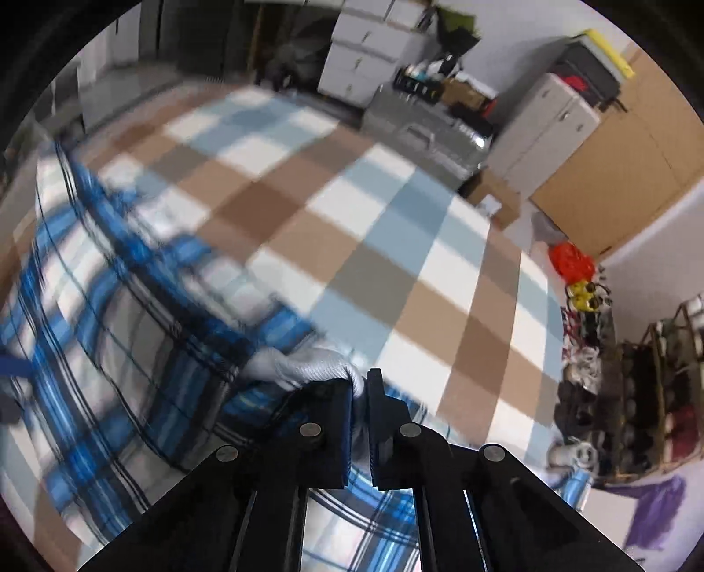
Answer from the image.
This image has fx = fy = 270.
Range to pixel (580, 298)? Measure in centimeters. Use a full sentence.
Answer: Pixel (580, 298) sits 104.1 centimeters from the camera.
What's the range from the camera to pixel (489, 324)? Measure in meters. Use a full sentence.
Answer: From the viewpoint of this photo, pixel (489, 324) is 0.250 meters away.
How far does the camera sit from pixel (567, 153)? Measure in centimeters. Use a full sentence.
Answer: The distance between the lens and pixel (567, 153) is 73.0 centimeters.
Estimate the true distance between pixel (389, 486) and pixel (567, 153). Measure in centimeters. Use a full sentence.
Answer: The 3D distance between pixel (389, 486) and pixel (567, 153) comes to 123.9 centimeters.
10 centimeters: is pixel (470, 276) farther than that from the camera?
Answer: Yes
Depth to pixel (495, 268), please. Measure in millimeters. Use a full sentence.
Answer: The depth of pixel (495, 268) is 293 millimeters.
